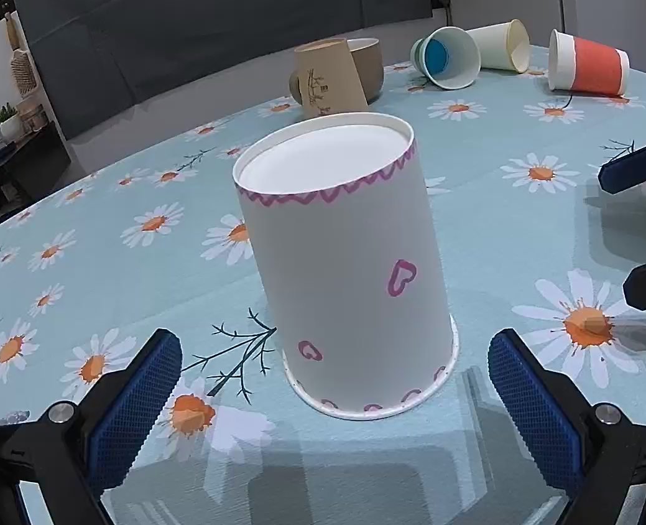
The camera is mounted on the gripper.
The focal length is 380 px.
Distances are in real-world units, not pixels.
Distance (point (x=127, y=277), point (x=341, y=241)) ... 20.4 cm
Distance (point (x=275, y=277), point (x=293, y=509)) ... 8.0 cm
Distance (point (x=40, y=71), point (x=208, y=475)) ... 109.6 cm
viewer distance to point (x=275, y=277) ... 11.0 cm
point (x=127, y=277) camera range ... 24.2 cm
depth at point (x=358, y=258) ... 9.8 cm
viewer distance to point (x=40, y=71) ... 72.1 cm
depth of point (x=208, y=475) ... 12.6 cm
